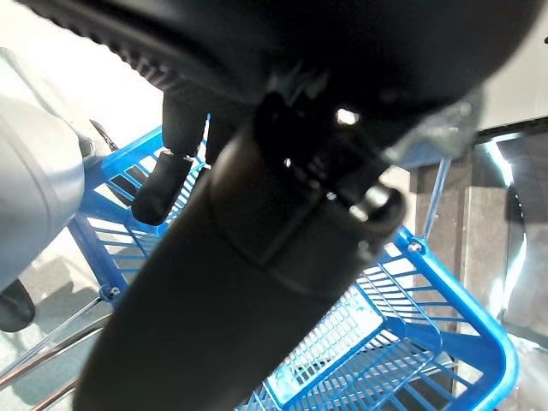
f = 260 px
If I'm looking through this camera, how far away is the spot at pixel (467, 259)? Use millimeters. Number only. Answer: 621
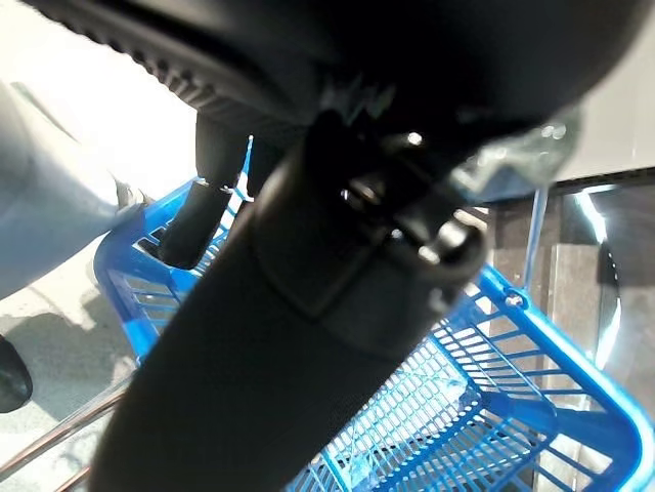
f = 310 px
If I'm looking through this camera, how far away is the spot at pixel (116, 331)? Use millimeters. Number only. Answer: 443
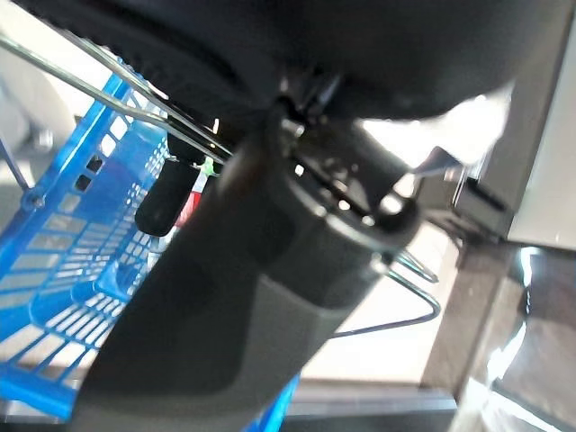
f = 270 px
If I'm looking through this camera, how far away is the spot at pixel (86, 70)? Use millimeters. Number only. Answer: 418
